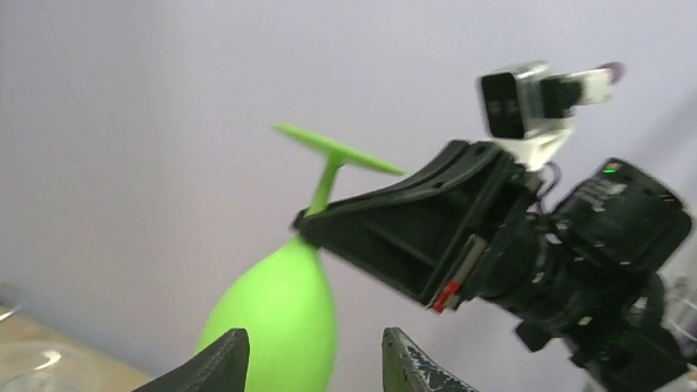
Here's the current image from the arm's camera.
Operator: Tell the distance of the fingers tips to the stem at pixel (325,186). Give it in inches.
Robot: ~4.4 inches
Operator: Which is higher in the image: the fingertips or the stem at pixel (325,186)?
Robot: the stem at pixel (325,186)
